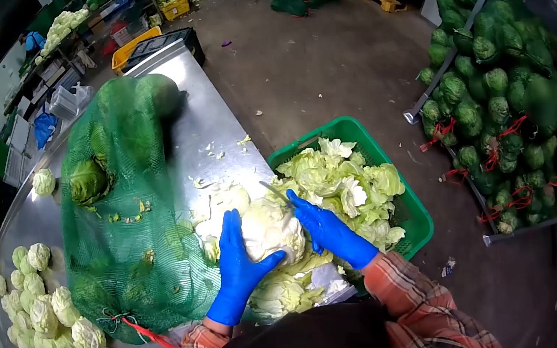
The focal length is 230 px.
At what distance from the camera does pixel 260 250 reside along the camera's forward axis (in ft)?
1.230

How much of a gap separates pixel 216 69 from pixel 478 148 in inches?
81.08

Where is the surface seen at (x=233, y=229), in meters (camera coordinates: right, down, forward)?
(-0.079, 0.097, 0.386)

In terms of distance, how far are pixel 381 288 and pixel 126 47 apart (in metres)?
2.719

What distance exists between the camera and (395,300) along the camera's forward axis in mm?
287

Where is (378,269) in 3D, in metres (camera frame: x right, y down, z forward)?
(0.160, 0.151, 0.315)

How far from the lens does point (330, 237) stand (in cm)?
35.2

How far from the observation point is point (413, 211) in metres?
0.707

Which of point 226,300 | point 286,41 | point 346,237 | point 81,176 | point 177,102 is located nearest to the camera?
point 226,300

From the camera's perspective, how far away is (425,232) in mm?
690

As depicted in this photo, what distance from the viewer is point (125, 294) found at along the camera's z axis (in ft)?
1.163

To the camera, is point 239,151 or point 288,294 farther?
point 239,151

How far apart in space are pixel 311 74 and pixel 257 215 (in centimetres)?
156.5

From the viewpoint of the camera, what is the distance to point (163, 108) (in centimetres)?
57.8

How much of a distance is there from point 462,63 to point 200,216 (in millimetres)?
1303

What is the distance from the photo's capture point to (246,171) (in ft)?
1.866

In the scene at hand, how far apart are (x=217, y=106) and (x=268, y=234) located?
1.494ft

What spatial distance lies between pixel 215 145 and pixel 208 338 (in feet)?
1.564

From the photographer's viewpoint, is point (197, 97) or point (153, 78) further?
point (197, 97)

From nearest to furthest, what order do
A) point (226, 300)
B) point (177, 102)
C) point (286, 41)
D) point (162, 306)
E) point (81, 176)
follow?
point (226, 300)
point (162, 306)
point (81, 176)
point (177, 102)
point (286, 41)

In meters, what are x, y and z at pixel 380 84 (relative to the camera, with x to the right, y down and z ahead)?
(0.830, -0.748, 1.623)

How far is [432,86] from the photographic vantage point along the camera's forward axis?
1.121 m

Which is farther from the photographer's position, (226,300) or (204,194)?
(204,194)
